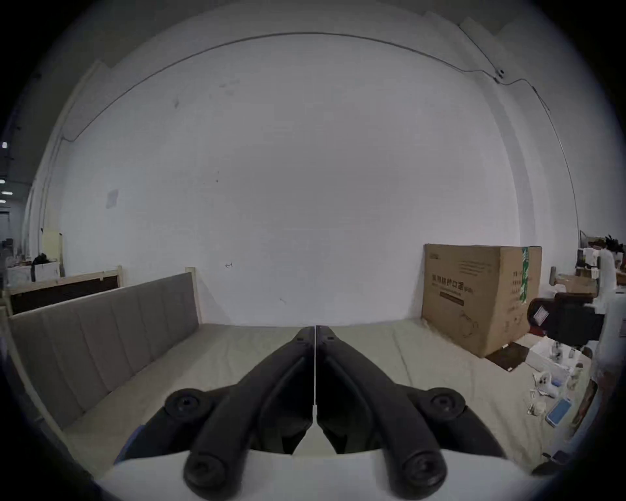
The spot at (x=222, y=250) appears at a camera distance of 106.4 cm.
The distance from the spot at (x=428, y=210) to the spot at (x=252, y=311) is 132.3 cm.
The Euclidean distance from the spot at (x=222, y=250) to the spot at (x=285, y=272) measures 42.3 cm.
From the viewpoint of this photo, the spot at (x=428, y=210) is 107.6 cm away.
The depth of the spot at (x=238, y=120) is 102.7 cm.
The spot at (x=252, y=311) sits 108.3 cm from the camera.
